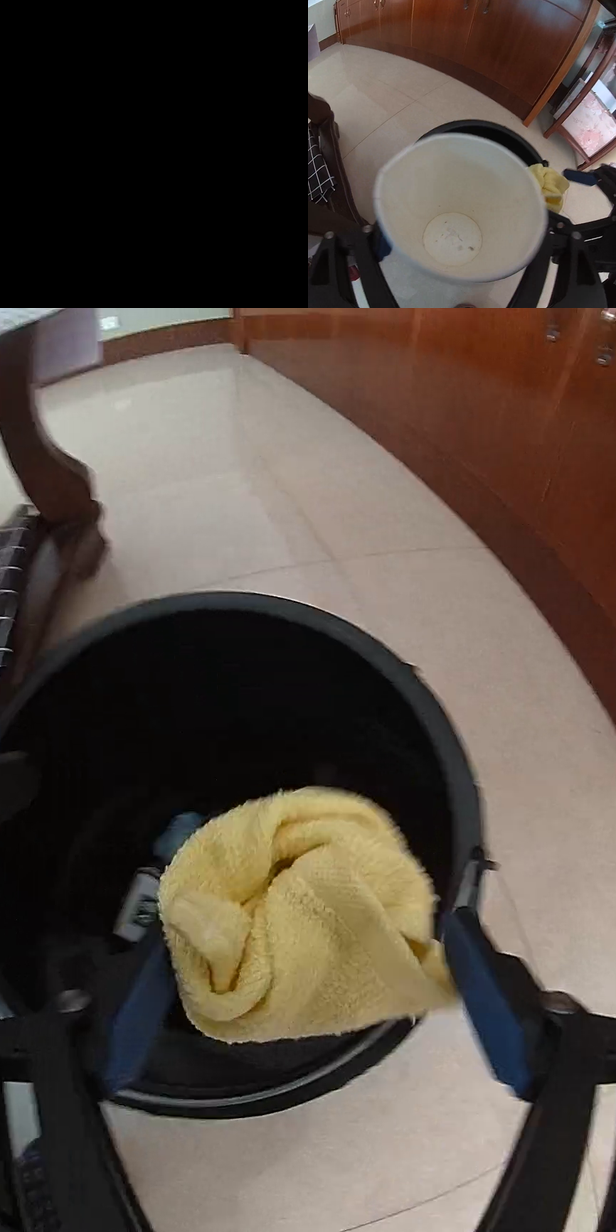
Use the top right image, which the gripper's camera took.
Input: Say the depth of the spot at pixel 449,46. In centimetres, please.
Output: It's about 56.1 cm away.
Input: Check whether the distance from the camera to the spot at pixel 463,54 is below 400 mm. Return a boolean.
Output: False
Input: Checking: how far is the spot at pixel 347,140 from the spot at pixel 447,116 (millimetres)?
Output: About 407 mm apart.
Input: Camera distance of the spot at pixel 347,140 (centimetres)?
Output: Estimated at 41.7 cm.
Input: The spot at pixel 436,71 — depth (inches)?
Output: Maybe 28.5 in.
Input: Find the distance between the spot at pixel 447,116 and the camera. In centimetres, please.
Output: About 56.1 cm.
